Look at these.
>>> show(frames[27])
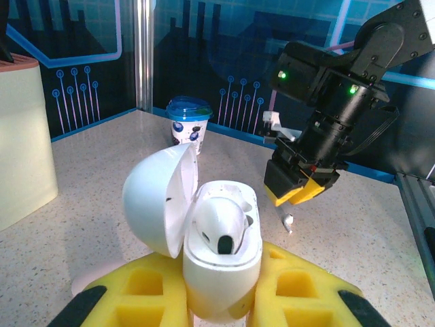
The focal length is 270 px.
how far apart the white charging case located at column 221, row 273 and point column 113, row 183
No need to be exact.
0.44 m
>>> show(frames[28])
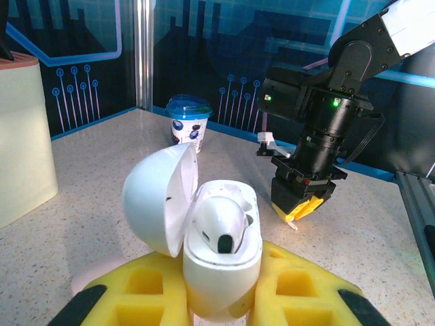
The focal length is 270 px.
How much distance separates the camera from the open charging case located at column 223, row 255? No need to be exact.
0.06 m
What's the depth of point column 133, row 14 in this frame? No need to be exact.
0.71 m
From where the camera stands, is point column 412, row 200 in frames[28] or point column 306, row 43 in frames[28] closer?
Point column 412, row 200 in frames[28]
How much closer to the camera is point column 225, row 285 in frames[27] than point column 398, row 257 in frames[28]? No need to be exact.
0.32 m
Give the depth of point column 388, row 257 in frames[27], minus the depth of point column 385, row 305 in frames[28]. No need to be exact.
0.07 m
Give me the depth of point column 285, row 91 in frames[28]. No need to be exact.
0.35 m
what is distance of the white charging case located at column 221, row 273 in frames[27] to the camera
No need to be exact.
0.06 m
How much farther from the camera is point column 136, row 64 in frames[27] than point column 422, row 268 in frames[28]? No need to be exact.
0.40 m
